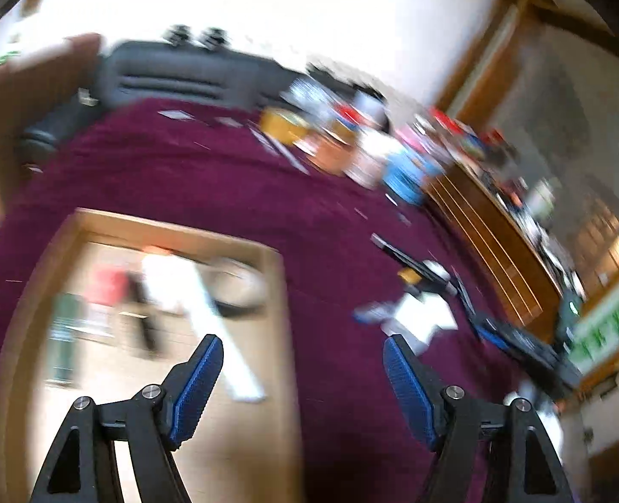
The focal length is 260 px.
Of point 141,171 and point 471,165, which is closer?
point 141,171

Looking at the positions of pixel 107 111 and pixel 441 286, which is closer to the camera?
pixel 441 286

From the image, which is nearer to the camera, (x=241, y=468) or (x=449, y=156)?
(x=241, y=468)

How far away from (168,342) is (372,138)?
494mm

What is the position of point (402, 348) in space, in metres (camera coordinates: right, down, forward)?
(0.038, 0.038, 0.096)

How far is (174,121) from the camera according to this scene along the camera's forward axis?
43.4cm

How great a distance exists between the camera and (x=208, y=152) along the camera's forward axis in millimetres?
395

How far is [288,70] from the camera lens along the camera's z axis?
1.178 meters

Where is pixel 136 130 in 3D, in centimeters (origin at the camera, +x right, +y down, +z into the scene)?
(-30.9, -22.8, 36.1)

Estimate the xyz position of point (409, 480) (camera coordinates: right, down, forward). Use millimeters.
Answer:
(98, 213, 162)

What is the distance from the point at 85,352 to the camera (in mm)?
134

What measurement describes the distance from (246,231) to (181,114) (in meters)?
0.381

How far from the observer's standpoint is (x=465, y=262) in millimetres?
507

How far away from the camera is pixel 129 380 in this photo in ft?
0.460

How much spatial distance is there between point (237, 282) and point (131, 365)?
123 mm

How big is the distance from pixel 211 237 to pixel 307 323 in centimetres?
12.3

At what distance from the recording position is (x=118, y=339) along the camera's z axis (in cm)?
15.5

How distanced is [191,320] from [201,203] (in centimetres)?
16.5

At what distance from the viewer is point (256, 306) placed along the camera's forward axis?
0.223 metres

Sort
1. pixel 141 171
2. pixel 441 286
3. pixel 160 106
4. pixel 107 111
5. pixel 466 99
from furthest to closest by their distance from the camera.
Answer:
pixel 466 99 > pixel 107 111 > pixel 160 106 > pixel 441 286 > pixel 141 171

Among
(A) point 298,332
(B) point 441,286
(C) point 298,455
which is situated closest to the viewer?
(C) point 298,455

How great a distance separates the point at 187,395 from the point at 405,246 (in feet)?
1.407

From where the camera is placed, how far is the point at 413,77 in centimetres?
143.1
